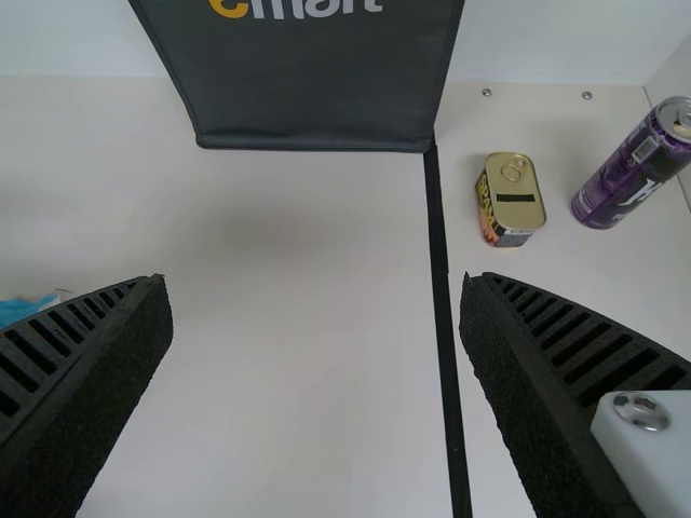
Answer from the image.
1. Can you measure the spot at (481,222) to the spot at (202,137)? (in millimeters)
About 361 mm, straight-line.
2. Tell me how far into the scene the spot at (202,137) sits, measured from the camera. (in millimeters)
The depth is 536 mm.
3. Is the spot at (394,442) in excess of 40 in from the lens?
no
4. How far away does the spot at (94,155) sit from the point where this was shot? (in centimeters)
54.0 cm or so.
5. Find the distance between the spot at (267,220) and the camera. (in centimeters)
Depth: 50.2 cm.
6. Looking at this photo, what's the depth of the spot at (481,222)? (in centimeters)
The spot at (481,222) sits about 50.2 cm away.
